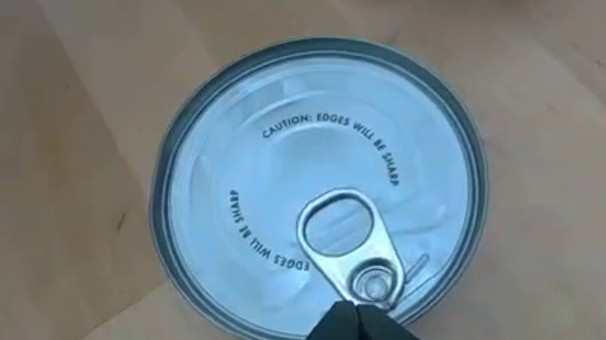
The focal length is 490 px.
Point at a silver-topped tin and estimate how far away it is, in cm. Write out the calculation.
Position in the image: (319, 176)
Endpoints: (151, 224), (482, 154)
Size in pixels = √((482 - 151)² + (224 - 154)²) = 338 px
Real size ≈ 9.0 cm
Distance = focal length · real size / size in pixels = 490 · 9.0 / 338 = 13.0 cm
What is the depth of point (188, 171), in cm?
13.3
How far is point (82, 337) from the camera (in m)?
0.146
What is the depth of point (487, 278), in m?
0.138
